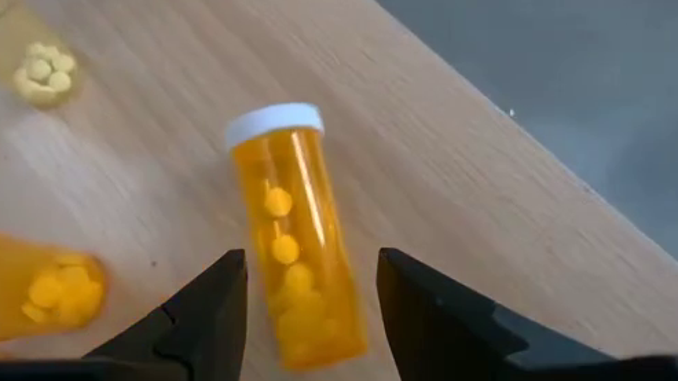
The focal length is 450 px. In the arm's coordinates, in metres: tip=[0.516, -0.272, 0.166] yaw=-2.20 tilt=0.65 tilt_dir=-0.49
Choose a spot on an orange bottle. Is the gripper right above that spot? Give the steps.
Orange bottle: pixel (293, 234)
Going straight down, the gripper lands at: (320, 265)
Offset right in the image ≈ -0.007 m
Offset up in the image ≈ 0.007 m
Image right, in the arm's axes = (cos(yaw), sin(yaw)) = (cos(-2.20), sin(-2.20)) = (-0.589, -0.808)
Image up, in the arm's axes = (-sin(yaw), cos(yaw)) = (0.808, -0.589)
Move = offset right · image right + offset up · image up = -0.007 · (-0.589, -0.808) + 0.007 · (0.808, -0.589) = (0.010, 0.002) m
New position = tip + move = (0.516, -0.272) + (0.010, 0.002) = (0.526, -0.270) m
Distance to move = √(0.010² + 0.002²) = 0.010 m
Lined up (within 0.02 m)? 0.010 < 0.02, so yes
